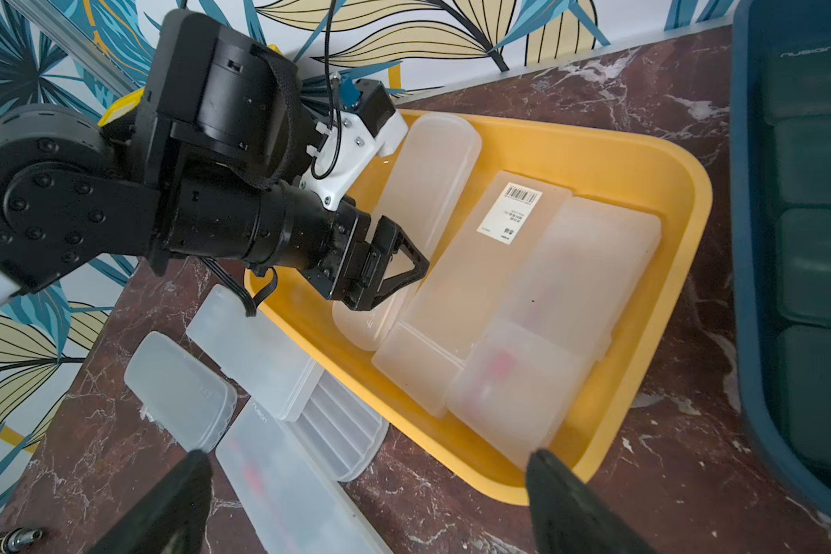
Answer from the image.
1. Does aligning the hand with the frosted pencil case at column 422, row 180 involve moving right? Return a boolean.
True
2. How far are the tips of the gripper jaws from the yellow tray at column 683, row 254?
224 mm.
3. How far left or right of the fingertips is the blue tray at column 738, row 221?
209 mm right.
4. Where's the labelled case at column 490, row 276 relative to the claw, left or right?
Right.
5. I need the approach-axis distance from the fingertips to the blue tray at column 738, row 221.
132 mm.
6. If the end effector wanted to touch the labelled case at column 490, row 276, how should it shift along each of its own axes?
104 mm right, then 62 mm down, then 209 mm forward.
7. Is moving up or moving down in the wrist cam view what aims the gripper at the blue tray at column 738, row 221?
Up.
